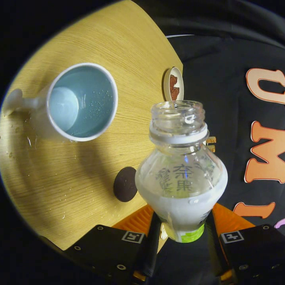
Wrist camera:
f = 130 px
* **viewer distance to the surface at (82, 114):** 157 mm
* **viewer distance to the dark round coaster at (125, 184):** 314 mm
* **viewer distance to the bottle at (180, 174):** 71 mm
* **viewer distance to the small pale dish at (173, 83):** 489 mm
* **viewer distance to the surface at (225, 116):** 525 mm
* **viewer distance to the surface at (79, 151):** 207 mm
